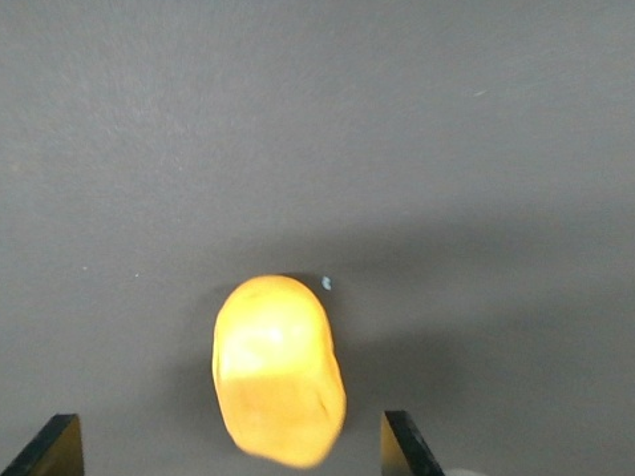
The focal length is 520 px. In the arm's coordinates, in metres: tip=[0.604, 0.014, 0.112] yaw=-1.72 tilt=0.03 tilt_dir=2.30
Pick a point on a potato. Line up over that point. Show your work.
Potato: at (278, 370)
Going straight down, the gripper lands at: (244, 380)
Gap right in the picture ≈ 0.014 m
Gap up in the picture ≈ 0.005 m
Picture right, in the arm's axes = (cos(yaw), sin(yaw)) = (cos(-1.72), sin(-1.72)) = (-0.149, -0.989)
Picture up, in the arm's axes = (-sin(yaw), cos(yaw)) = (0.989, -0.149)
Move = gap right * picture right + gap up * picture up = 0.014 * (-0.149, -0.989) + 0.005 * (0.989, -0.149) = (0.003, -0.015) m
Target = tip + move = (0.604, 0.014) + (0.003, -0.015) = (0.607, -0.001) m
Length of the move = sqrt(0.003^2 + (-0.015)^2) = 0.015 m
Lined up to begin with (within 0.02 m)? 0.015 < 0.02, so yes
